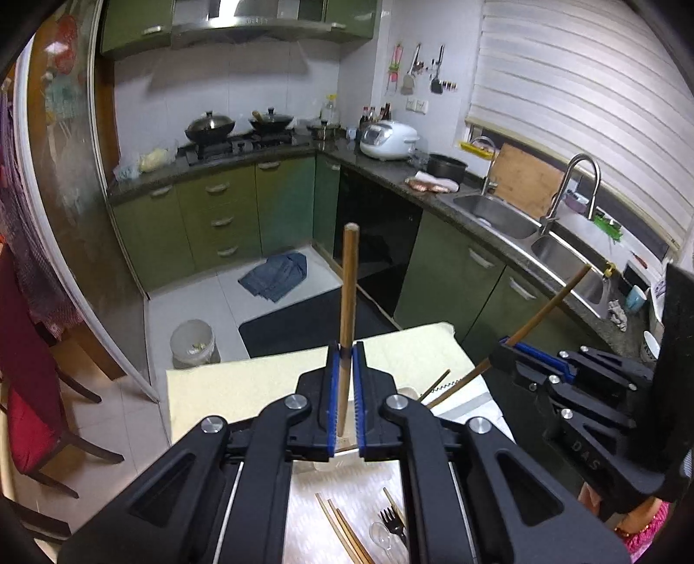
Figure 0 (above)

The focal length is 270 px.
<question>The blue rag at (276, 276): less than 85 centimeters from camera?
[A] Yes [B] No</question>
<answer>B</answer>
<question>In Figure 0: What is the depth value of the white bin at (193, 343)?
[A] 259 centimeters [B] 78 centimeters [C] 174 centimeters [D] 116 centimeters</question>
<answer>D</answer>
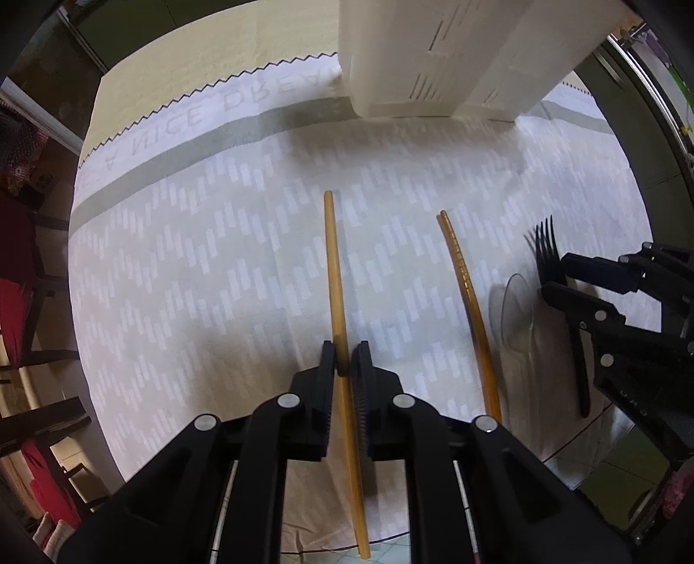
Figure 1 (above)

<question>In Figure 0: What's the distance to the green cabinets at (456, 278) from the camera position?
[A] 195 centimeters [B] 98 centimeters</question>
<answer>B</answer>
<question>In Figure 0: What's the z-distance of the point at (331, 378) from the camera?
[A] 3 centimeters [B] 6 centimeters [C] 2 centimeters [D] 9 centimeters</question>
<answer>D</answer>
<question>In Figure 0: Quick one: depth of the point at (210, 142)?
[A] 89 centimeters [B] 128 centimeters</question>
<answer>B</answer>
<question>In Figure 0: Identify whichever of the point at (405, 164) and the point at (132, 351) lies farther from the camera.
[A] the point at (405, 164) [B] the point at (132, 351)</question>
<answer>A</answer>
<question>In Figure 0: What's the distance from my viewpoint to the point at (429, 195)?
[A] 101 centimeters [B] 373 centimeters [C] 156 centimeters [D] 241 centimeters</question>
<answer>A</answer>
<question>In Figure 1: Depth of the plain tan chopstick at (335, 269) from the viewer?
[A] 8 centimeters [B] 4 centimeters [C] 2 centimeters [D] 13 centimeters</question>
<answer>D</answer>
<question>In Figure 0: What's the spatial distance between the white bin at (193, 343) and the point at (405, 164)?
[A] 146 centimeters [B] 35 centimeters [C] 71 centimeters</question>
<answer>A</answer>
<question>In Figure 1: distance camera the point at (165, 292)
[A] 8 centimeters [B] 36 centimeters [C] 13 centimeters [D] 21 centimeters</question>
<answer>C</answer>
